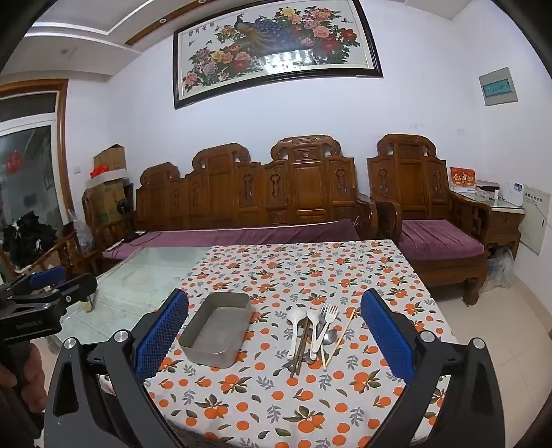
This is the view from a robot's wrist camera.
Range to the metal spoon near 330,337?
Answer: 0.41 metres
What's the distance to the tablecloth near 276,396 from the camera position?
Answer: 0.30 metres
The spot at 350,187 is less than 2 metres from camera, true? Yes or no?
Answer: yes
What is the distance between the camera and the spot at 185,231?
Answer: 1.72 metres
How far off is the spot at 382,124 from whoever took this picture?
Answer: 1.31 metres
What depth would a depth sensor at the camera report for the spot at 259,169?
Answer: 1.59 metres
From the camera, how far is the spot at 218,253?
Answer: 0.94 metres
